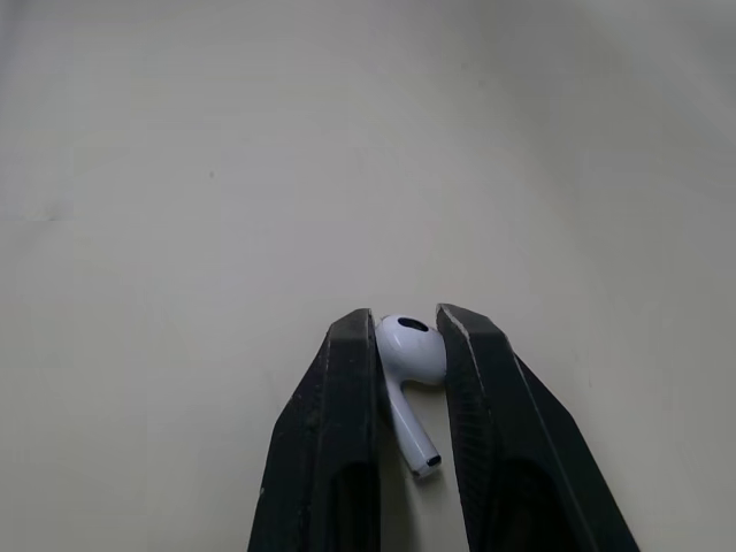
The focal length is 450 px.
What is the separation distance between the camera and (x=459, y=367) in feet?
0.270

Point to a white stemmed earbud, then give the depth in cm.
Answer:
[408,352], 8.7 cm

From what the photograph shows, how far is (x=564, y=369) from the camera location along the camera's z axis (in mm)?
97

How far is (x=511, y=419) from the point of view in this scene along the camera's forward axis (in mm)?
65

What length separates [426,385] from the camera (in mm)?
92

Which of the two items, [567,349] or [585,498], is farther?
[567,349]

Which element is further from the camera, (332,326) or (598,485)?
(332,326)

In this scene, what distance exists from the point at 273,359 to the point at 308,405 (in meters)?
0.028

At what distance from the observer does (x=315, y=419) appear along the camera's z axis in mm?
68

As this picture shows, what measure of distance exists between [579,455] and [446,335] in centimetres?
3.4

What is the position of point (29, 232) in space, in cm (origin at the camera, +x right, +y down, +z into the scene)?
(-8.7, -1.2, 11.4)

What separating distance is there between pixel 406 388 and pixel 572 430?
35 millimetres

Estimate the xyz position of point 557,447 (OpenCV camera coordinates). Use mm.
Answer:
(26, 23, 62)

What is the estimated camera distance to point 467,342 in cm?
8.0

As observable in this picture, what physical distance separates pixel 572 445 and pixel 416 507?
1.39 inches

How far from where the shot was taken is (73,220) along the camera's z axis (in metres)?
0.116

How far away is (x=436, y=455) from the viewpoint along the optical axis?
81mm
